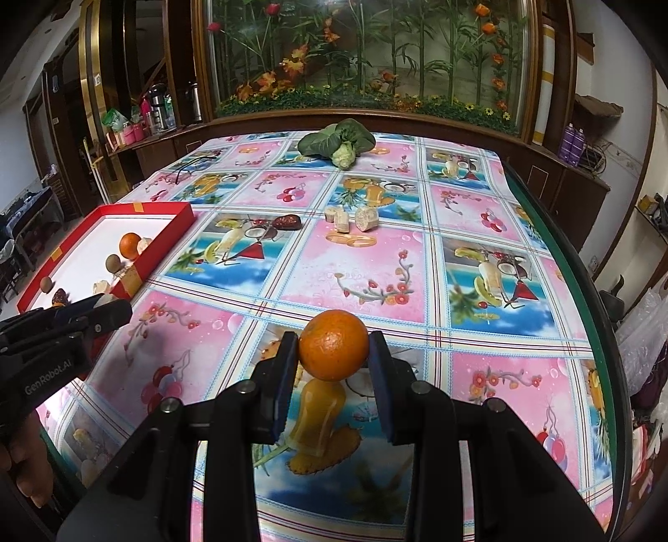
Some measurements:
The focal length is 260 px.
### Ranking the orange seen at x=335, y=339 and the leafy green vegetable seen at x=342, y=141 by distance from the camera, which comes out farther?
The leafy green vegetable.

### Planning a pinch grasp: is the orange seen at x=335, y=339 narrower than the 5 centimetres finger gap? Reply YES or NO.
YES.

